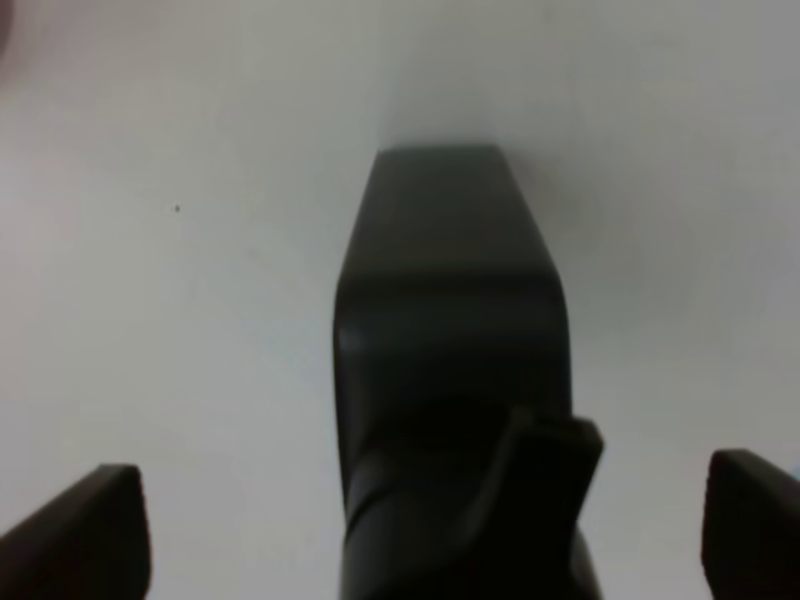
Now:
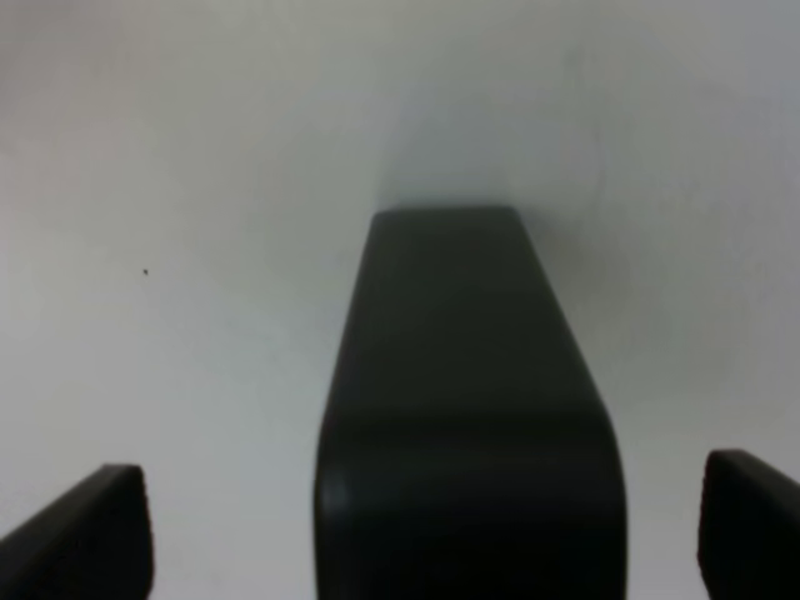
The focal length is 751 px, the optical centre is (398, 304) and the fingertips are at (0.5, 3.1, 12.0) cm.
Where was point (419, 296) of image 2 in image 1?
[412, 202]
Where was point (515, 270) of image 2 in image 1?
[493, 185]
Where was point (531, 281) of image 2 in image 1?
[505, 192]
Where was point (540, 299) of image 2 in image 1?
[511, 202]
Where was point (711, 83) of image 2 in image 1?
[668, 32]
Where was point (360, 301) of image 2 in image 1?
[363, 207]
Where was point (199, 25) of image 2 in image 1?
out of view
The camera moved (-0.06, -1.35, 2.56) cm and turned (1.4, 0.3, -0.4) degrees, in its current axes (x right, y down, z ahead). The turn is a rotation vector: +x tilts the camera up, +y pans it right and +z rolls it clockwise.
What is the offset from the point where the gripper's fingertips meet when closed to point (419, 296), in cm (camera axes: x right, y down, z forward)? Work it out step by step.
In image 1: (412, 202)
Lens distortion: small
Corrected for the turn = (412, 202) rotated by (-1.4, -0.3, 0.4) degrees = (409, 221)
Disparity in y = 221 − 296 = -75 px
Pixels from centre = 221 − 304 = -83 px
Depth = (focal length × move down − pixels from centre × move ahead) ÷ disparity = (751 × (-1.35) − (-83) × 2.56) ÷ (-75) = (-1013.85 − (-212.48)) ÷ (-75) = -801.37 ÷ (-75) = 10.7 cm
Right of the camera = (x − centre x) × depth ÷ focal length = (419 − 398) × 10.7 ÷ 751 = 0.3 cm
Down from the camera = (y − centre y) × depth ÷ focal length = (296 − 304) × 10.7 ÷ 751 = -0.1 cm
Offset = (right, down, depth) − fingertips = (0.3, -0.1, 10.7) − (0.5, 3.1, 12.0) = (-0.2, -3.2, -1.3) cm
Between the fingers? no
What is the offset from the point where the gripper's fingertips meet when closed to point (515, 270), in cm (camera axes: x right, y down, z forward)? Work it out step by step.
In image 1: (493, 185)
Lens distortion: small
Corrected for the turn = (493, 185) rotated by (-1.4, -0.3, 0.4) degrees = (489, 204)
Disparity in y = 204 − 270 = -66 px
Pixels from centre = 204 − 304 = -100 px
Depth = (focal length × move down − pixels from centre × move ahead) ÷ disparity = (751 × (-1.35) − (-100) × 2.56) ÷ (-66) = (-1013.85 − (-256)) ÷ (-66) = -757.85 ÷ (-66) = 11.5 cm
Right of the camera = (x − centre x) × depth ÷ focal length = (515 − 398) × 11.5 ÷ 751 = 1.8 cm
Down from the camera = (y − centre y) × depth ÷ focal length = (270 − 304) × 11.5 ÷ 751 = -0.5 cm
Offset = (right, down, depth) − fingertips = (1.8, -0.5, 11.5) − (0.5, 3.1, 12.0) = (1.3, -3.6, -0.5) cm
Between the fingers? no
